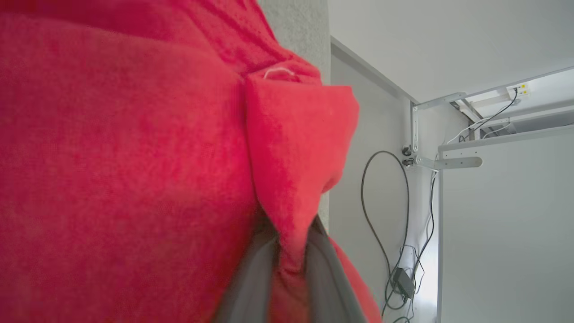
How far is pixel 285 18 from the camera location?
0.17 metres

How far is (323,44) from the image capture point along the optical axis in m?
0.20

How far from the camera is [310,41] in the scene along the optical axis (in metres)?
0.19

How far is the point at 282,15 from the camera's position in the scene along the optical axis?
0.540 feet

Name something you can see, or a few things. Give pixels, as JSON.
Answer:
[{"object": "garment", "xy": [134, 157]}, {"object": "white cabinet", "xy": [506, 224]}]

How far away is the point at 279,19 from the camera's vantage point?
16.2cm
